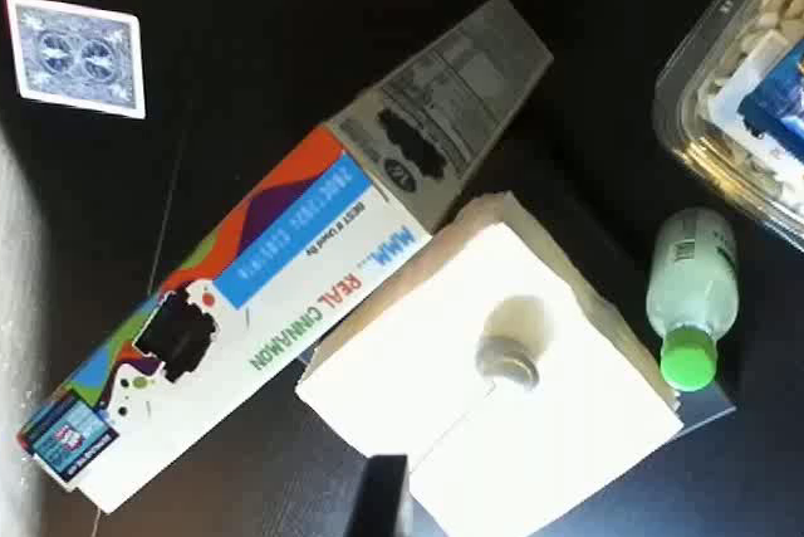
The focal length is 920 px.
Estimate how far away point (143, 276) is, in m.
0.67
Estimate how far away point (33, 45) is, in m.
0.60
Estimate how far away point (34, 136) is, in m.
0.63
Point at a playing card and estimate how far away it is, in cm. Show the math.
Position in the image: (78, 45)
Edges: (12, 45), (141, 67)
Size in pixels = sqrt((141 - 12)^2 + (67 - 45)^2) = 131 px
Physical size: about 8.9 cm
Depth = focal length * physical size / size in pixels = 920 * 8.9 / 131 = 62.5 cm
